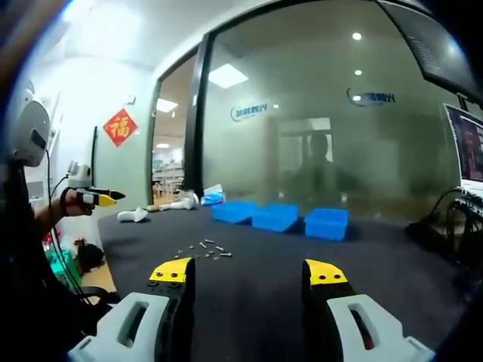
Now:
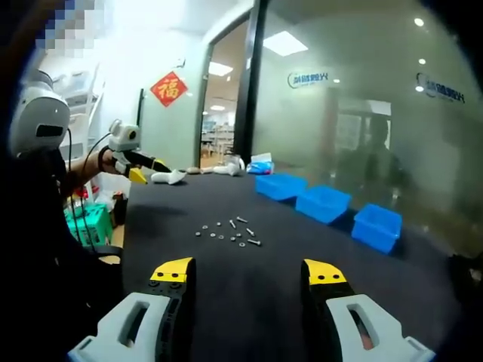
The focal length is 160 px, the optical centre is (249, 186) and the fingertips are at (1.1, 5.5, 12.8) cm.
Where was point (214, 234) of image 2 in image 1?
[191, 255]
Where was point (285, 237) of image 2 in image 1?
[250, 247]
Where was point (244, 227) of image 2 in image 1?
[213, 246]
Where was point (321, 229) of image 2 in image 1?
[278, 237]
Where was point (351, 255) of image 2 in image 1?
[309, 248]
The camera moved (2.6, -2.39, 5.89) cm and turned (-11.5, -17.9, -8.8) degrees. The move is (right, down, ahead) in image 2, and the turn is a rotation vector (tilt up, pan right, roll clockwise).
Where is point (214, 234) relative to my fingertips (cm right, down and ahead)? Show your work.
Same point in image 1: (191, 255)
Lens distortion: too large to triangulate
Depth by eye ≈ 29.0 cm
Right of the camera ≈ -6.6 cm
Down from the camera ≈ 9.3 cm
Offset = (right, down, depth) - fingertips = (-6.6, 9.3, 29.0) - (1.1, 5.5, 12.8) = (-7.7, 3.8, 16.2) cm
Is that point where the fingertips would close? no
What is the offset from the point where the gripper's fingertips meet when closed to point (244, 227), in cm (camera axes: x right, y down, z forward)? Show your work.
Same point in image 1: (213, 246)
Lens distortion: too large to triangulate
Depth by eye ≈ 32.9 cm
Right of the camera ≈ -1.1 cm
Down from the camera ≈ 8.7 cm
Offset = (right, down, depth) - fingertips = (-1.1, 8.7, 32.9) - (1.1, 5.5, 12.8) = (-2.2, 3.2, 20.1) cm
Is that point where the fingertips would close? no
